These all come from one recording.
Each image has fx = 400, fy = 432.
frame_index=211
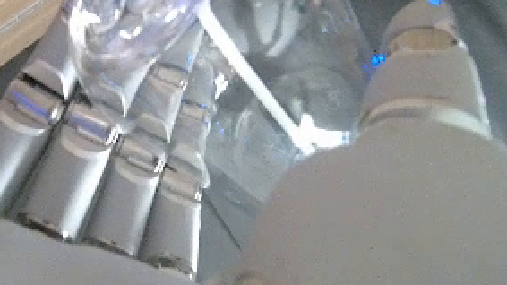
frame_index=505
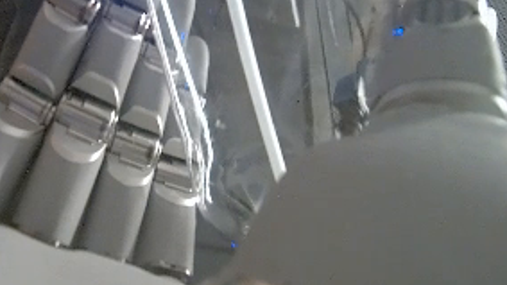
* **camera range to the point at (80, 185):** 9.4cm
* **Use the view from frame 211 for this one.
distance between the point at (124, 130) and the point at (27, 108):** 2.8cm
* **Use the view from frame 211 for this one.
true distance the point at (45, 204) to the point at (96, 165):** 1.8cm
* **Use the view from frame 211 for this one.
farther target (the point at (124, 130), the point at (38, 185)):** the point at (124, 130)
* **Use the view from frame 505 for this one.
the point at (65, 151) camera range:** 9.4cm
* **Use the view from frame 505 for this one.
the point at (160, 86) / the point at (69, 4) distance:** 3.3cm
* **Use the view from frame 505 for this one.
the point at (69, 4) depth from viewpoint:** 10.2cm
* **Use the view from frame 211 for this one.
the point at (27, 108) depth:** 9.2cm
